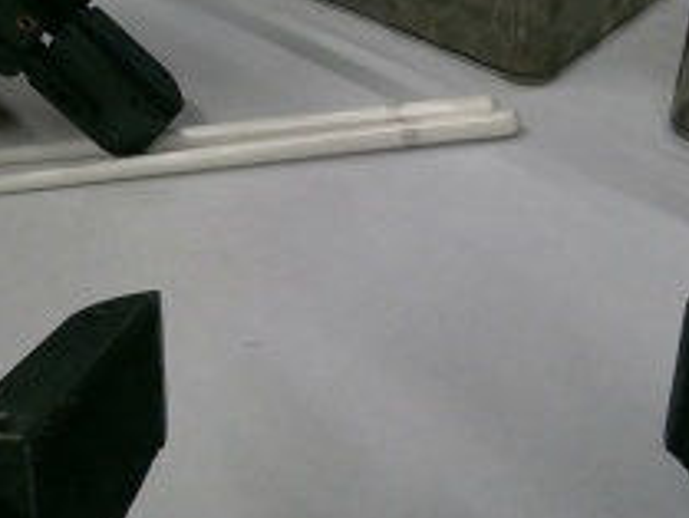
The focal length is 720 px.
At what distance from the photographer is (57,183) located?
0.235m

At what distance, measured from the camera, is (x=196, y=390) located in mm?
169

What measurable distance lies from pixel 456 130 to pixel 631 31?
80mm

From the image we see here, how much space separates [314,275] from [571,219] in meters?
0.070

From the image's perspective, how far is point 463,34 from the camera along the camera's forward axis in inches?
9.49

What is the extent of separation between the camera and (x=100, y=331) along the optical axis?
8.2 cm

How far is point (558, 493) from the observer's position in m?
0.139

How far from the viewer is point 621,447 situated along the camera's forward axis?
0.474 feet

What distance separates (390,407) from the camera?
159 millimetres

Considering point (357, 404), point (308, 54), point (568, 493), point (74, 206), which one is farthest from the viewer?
point (308, 54)

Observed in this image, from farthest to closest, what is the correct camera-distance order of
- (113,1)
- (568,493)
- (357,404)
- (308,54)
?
1. (113,1)
2. (308,54)
3. (357,404)
4. (568,493)

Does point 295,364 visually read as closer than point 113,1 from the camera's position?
Yes

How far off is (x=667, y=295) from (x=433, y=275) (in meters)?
0.056

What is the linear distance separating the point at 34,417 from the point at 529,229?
0.149m

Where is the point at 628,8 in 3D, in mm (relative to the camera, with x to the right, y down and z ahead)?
(96, -85, 245)

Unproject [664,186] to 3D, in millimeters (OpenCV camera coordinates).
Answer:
(87, -20, 194)

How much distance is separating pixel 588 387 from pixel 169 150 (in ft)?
0.492

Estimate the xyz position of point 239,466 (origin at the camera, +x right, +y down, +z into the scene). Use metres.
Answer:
(-0.023, 0.045, 0.154)

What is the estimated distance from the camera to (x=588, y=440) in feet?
0.481

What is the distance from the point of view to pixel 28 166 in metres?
0.245

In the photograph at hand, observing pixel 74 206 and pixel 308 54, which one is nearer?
pixel 74 206

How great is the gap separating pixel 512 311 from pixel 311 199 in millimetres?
71

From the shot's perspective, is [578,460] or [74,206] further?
[74,206]
